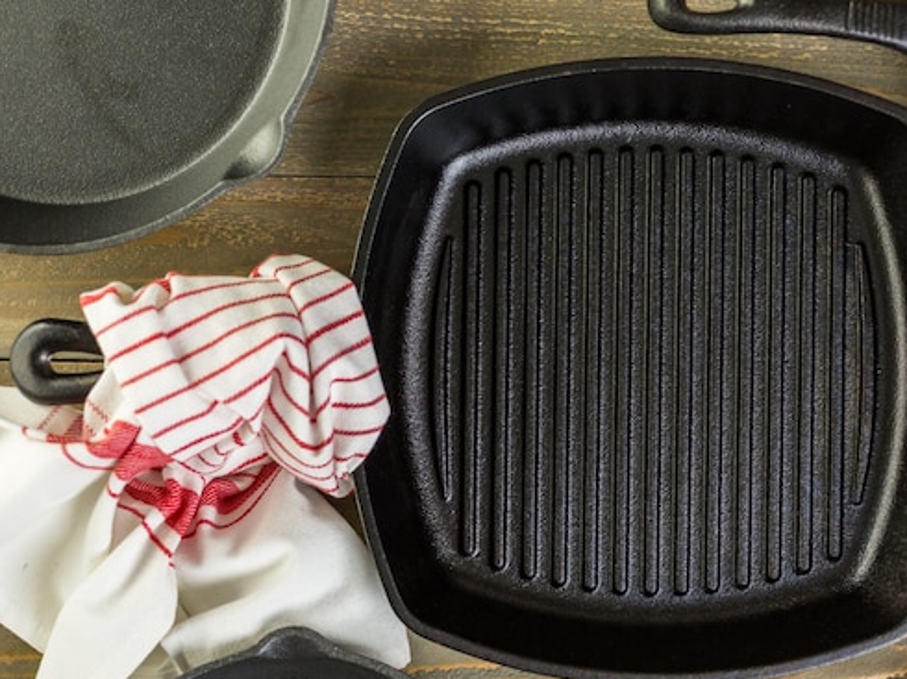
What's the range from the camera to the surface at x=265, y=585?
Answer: ~80.2 cm.
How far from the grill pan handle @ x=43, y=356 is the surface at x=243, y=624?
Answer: ~15.4 cm.
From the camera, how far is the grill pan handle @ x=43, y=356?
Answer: ~74.2 cm.
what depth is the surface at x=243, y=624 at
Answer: ~79.9 cm.
